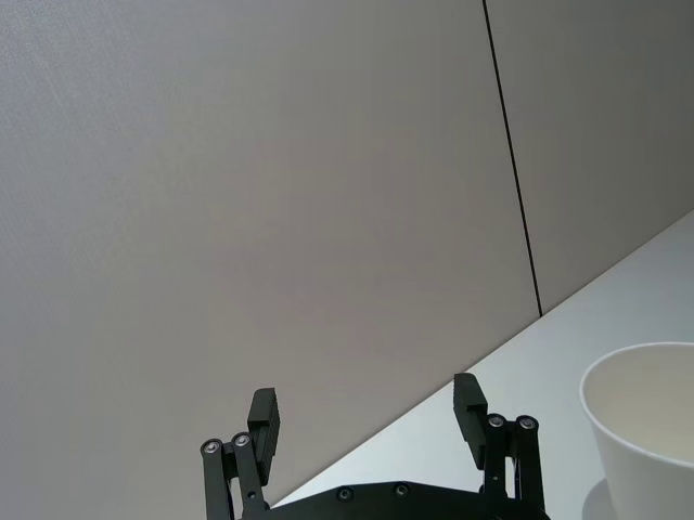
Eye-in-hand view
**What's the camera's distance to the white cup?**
229 millimeters from the camera.

